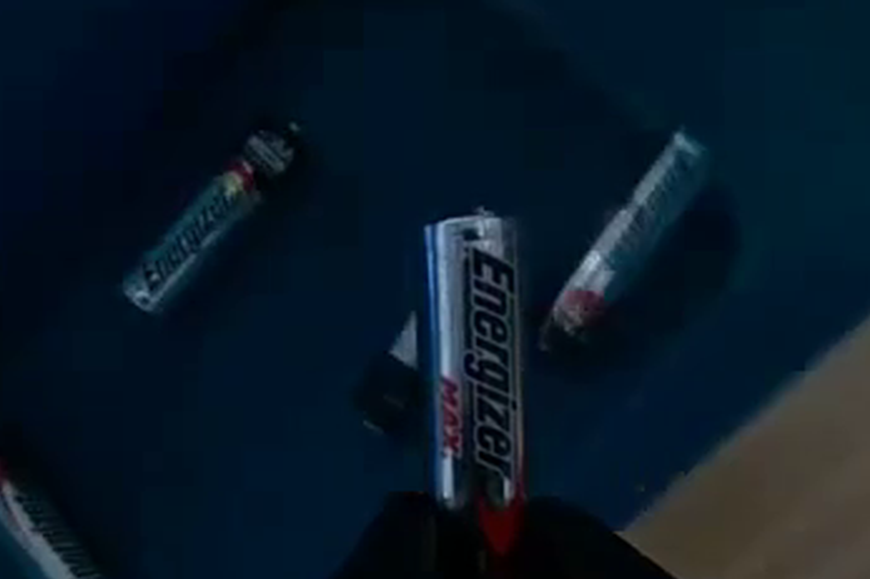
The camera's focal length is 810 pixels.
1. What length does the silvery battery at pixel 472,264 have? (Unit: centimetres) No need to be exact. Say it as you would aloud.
four centimetres
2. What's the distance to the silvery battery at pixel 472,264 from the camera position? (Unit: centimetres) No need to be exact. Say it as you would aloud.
nine centimetres
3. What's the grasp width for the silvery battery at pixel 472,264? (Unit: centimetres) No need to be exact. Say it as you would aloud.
one centimetre
